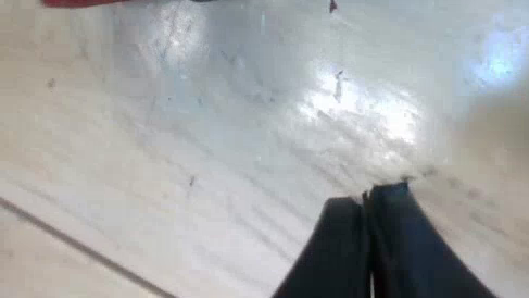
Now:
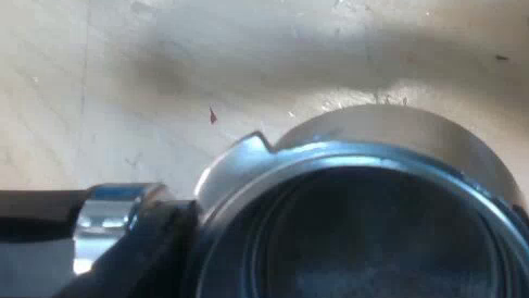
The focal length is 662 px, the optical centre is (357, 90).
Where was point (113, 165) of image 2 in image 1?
[205, 56]
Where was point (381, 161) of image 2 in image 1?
out of view
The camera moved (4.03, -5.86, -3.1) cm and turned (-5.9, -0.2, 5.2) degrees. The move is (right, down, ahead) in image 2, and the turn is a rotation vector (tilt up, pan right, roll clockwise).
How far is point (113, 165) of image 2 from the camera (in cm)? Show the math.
Same point in image 1: (205, 56)
Lens distortion: small
Without the rotation = (205, 56) rotated by (5.9, 0.2, -5.2) degrees = (200, 1)
Disparity in y = 1 - 165 = -164 px
Pixels from centre = 1 - 90 = -89 px
Depth = (focal length * move down - pixels from centre * move ahead) / disparity = (662 * (-5.86) - (-89) * (-3.1)) / (-164) = (-3879.32 - 275.9) / (-164) = -4155.22 / (-164) = 25.3 cm
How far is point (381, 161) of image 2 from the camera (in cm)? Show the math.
Same point in image 1: out of view, so can't triangulate
Estimated depth ~ 9.9 cm
